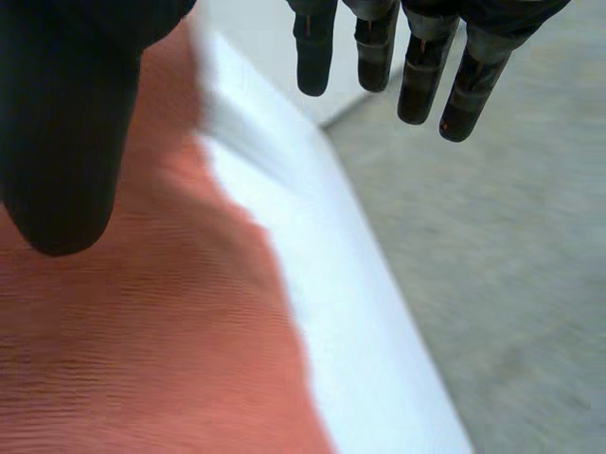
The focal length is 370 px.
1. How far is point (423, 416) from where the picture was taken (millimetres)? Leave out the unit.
438
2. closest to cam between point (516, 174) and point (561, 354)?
point (561, 354)
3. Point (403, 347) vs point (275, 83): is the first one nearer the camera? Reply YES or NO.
YES
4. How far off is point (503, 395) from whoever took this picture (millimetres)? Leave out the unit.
523
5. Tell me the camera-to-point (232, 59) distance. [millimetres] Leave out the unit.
596
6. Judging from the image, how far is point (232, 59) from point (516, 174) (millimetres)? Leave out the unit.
500
